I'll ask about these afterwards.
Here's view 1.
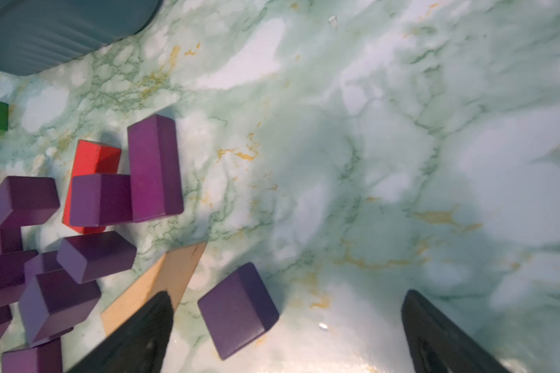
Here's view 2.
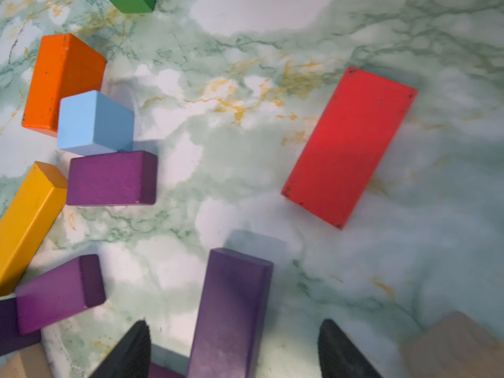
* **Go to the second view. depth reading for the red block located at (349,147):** 11.3 centimeters.
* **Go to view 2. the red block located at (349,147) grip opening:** 2.9 centimeters.
